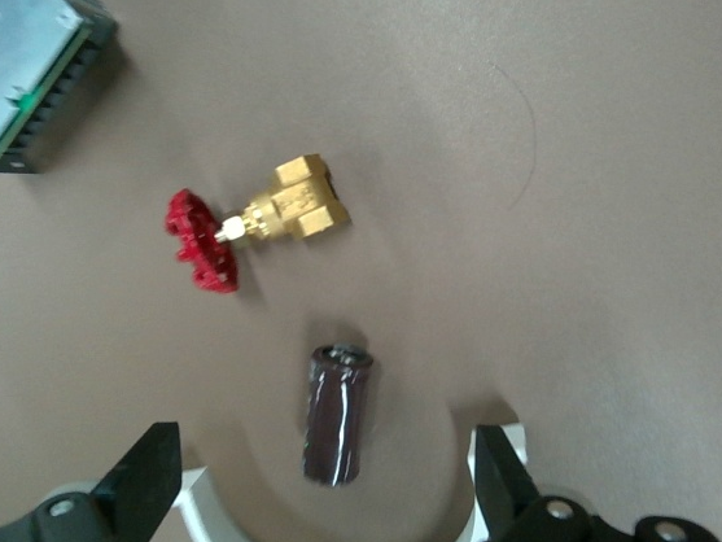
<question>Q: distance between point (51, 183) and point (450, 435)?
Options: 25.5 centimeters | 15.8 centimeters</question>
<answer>25.5 centimeters</answer>
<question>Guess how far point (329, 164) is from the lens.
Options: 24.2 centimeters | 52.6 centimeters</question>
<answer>24.2 centimeters</answer>
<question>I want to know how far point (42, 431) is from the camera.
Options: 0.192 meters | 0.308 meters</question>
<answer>0.308 meters</answer>
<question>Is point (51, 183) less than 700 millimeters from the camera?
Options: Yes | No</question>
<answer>Yes</answer>
